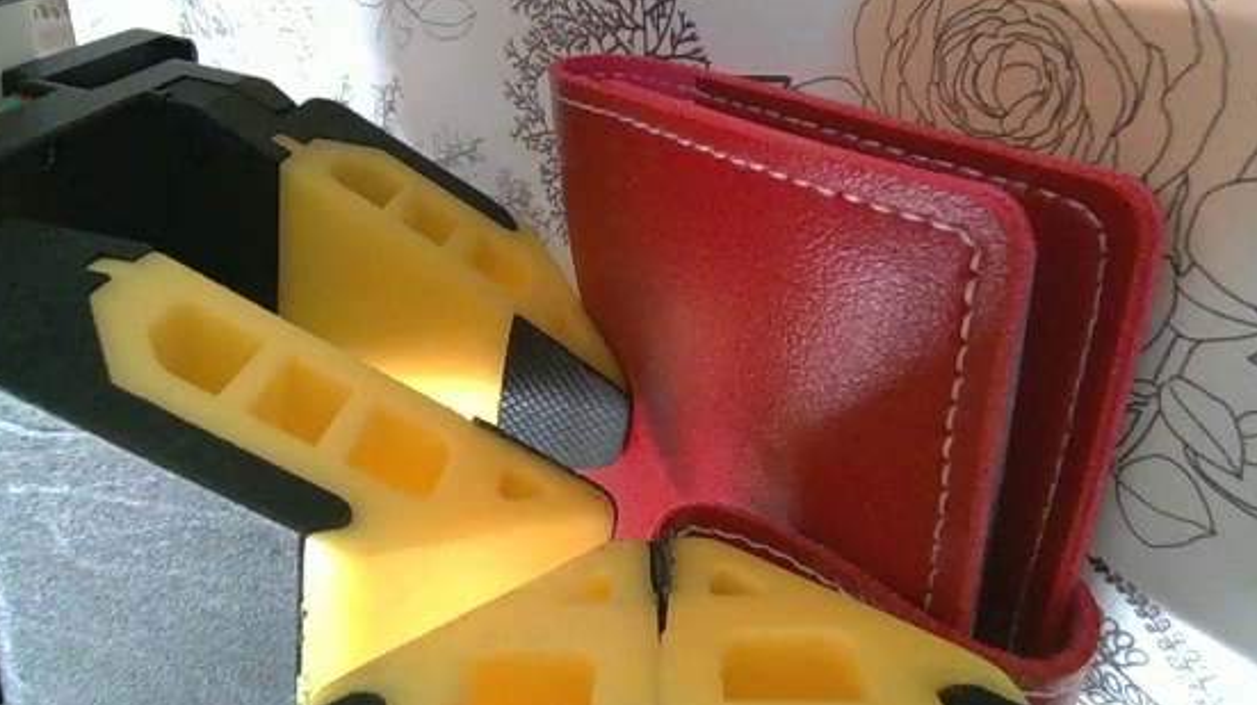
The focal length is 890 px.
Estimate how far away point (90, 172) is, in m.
0.117
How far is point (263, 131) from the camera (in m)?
0.130
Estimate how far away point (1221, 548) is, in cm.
8.1
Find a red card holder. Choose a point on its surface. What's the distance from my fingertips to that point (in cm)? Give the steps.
Where the fingertips would meet: pixel (659, 585), depth ~ 9.3 cm
Red card holder: pixel (872, 320), depth ~ 8.0 cm
Ahead = object depth - fingertip depth = 8.0 - 9.3 = -1.3 cm
Right of the fingertips ~ 1.9 cm
Down from the fingertips ~ -2.9 cm
Total distance = sqrt(ahead**2 + right**2 + down**2) = sqrt((-1.3)**2 + 1.9**2 + (-2.9)**2) = 3.7 cm
